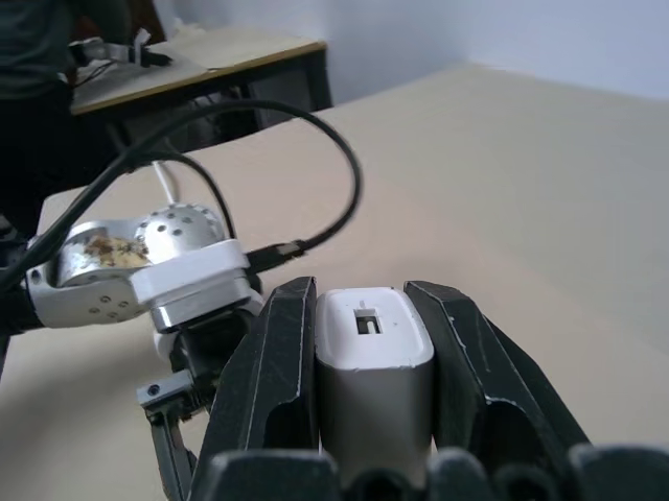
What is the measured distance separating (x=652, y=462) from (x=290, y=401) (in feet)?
0.147

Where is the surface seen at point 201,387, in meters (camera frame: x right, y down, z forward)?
(-0.062, 0.067, 0.201)

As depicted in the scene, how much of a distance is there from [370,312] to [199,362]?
14.1 centimetres

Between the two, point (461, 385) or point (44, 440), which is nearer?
point (461, 385)

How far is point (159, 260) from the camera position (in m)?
0.247

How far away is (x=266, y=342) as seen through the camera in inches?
2.72

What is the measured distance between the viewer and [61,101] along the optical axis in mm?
1062

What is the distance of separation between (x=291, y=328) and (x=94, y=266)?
8.15 inches

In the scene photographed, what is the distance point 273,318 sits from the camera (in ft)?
0.245

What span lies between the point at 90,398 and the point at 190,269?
17.9cm

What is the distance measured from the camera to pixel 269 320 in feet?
0.244

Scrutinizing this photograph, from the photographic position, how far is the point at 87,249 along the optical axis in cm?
24.3

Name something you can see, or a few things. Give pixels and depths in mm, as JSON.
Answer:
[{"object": "white charger", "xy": [373, 360], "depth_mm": 72}]

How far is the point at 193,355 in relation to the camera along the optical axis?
20.1 cm

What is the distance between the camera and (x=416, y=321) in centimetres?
8.2

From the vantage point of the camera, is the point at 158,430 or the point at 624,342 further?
the point at 624,342

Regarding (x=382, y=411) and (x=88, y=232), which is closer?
(x=382, y=411)

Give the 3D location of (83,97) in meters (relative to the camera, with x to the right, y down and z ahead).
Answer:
(-0.703, -0.438, 1.167)
